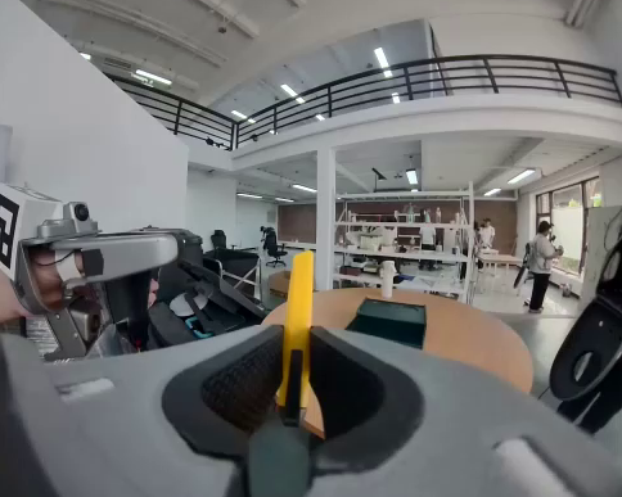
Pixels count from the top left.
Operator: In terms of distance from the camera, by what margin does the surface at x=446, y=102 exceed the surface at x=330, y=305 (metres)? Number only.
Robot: 0.712
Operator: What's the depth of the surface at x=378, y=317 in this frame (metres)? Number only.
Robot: 0.730
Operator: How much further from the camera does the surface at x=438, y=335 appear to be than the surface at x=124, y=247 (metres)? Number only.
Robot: 0.459
